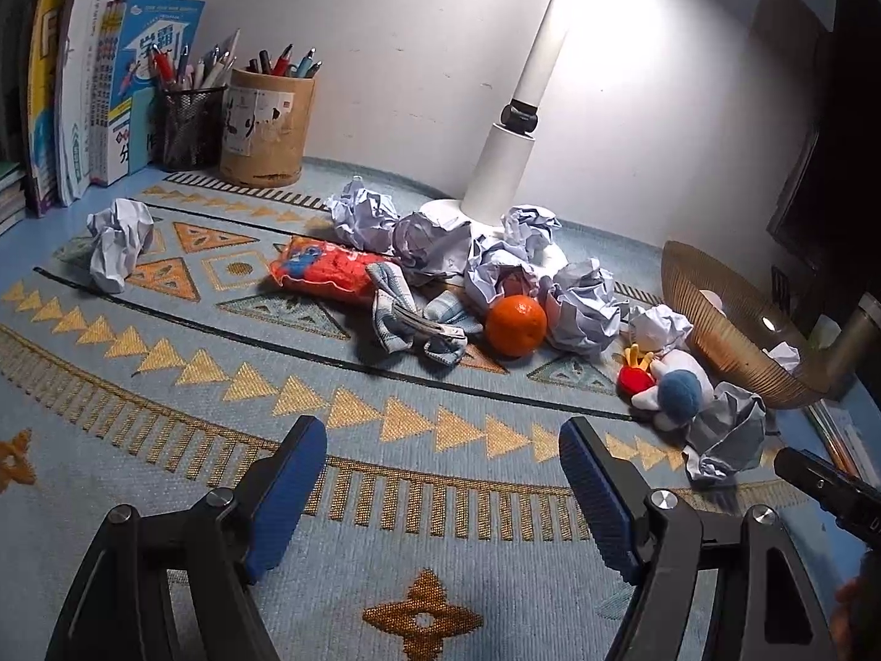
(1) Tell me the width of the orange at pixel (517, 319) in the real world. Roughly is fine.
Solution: 4 cm
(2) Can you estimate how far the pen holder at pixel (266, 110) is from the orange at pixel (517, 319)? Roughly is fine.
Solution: 30 cm
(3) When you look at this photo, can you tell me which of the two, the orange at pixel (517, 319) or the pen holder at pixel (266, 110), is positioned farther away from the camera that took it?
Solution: the pen holder
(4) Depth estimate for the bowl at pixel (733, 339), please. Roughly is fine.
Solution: 25 cm
